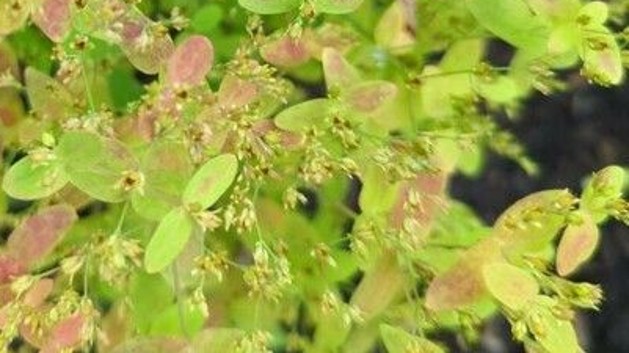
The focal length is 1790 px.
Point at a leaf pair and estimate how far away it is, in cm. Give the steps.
Location: (192, 203)
Endpoints: (146, 270), (231, 154)
Span in pixels = sqrt((231 - 146)**2 + (270 - 154)**2) = 144 px
True span ~ 2.5 cm
Depth = focal length * true span / span in pixels = 1790 * 2.5 / 144 = 31.1 cm
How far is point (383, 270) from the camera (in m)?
0.348
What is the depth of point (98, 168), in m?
0.313
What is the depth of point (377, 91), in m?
0.330
